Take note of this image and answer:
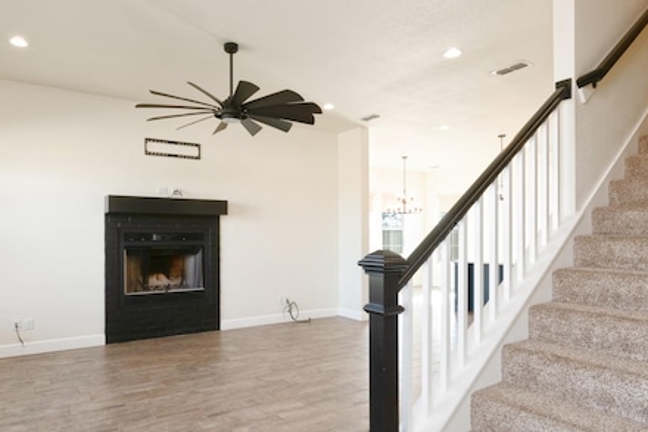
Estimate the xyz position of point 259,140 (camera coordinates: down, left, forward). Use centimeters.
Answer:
(-103, 91, 611)

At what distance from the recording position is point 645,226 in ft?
8.18

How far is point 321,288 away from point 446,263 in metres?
4.82

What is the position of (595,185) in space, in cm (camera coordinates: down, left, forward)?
(-17, -161, 278)

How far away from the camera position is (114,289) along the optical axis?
4.80m

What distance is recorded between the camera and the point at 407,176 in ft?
36.8

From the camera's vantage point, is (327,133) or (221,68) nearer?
(221,68)

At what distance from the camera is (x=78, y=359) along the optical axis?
410cm

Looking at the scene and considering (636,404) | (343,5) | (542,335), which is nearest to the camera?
(636,404)

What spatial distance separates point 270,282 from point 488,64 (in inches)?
146

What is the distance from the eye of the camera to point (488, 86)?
514 cm

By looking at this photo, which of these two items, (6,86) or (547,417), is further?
(6,86)

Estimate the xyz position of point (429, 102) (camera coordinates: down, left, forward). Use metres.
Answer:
(-1.37, -1.27, 5.63)

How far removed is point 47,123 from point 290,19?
2.97 m

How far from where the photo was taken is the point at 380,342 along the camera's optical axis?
1.64 metres

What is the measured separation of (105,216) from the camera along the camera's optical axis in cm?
483

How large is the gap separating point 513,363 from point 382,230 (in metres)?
8.80

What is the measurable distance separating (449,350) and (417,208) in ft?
30.9

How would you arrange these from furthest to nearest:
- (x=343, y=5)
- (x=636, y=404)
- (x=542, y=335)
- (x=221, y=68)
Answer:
(x=221, y=68) > (x=343, y=5) > (x=542, y=335) > (x=636, y=404)

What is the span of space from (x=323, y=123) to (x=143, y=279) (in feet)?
10.7

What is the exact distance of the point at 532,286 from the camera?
2.25 meters

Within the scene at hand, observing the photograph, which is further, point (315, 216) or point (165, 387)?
point (315, 216)

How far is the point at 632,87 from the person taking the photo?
3.10 meters
